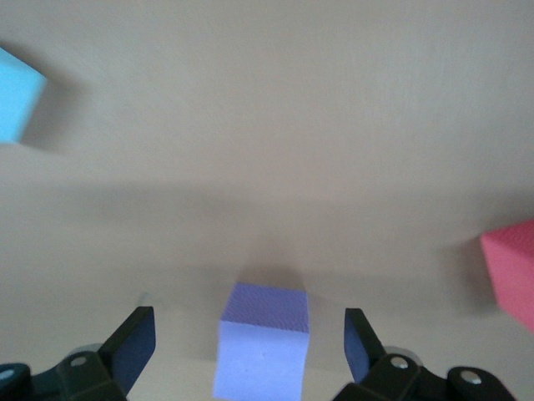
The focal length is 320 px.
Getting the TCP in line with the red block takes 16.9 cm to the right and 1.6 cm up.
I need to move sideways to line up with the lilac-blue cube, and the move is 0.6 cm to the right.
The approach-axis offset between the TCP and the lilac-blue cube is 3.5 cm.
